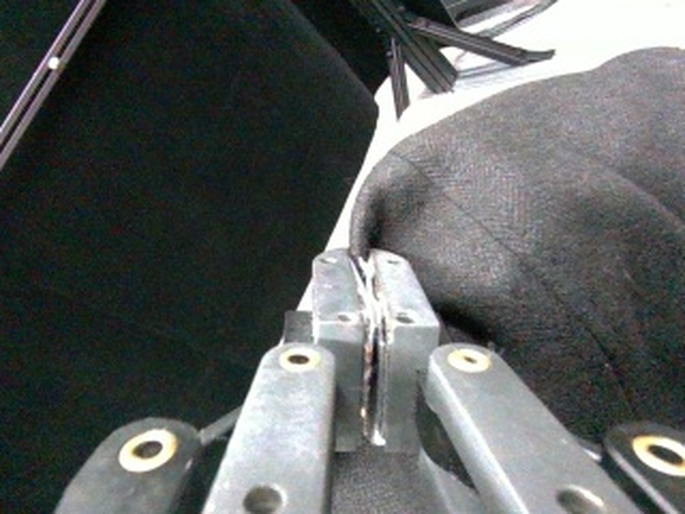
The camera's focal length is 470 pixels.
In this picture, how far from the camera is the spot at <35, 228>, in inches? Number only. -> 39.6
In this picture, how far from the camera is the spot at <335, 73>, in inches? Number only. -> 59.9
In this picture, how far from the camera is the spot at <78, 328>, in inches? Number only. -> 43.3
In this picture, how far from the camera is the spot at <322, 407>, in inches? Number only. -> 2.5
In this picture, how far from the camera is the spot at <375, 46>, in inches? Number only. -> 64.3
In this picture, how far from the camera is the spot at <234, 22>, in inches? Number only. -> 49.7
